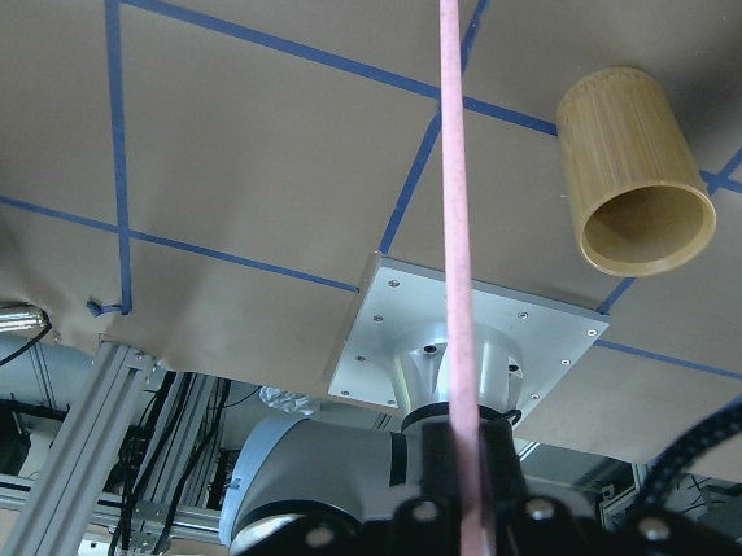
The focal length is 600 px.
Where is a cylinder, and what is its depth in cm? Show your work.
Position in the image: (641, 206)
Edge pixels: (585, 78), (664, 271)
Span in the image = √((664 - 585)² + (271 - 78)²) = 209 px
Physical span ≈ 14.9 cm
Depth = focal length · physical span / span in the image = 600 · 14.9 / 209 = 42.8 cm
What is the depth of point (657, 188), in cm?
43.0
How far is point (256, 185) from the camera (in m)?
0.53
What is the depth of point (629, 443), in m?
0.83
